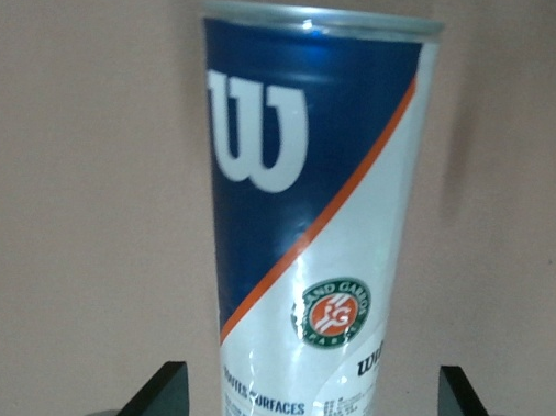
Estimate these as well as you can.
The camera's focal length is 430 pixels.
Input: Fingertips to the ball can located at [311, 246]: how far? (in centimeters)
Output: 6.7 cm
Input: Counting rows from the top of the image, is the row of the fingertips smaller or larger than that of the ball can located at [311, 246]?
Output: larger
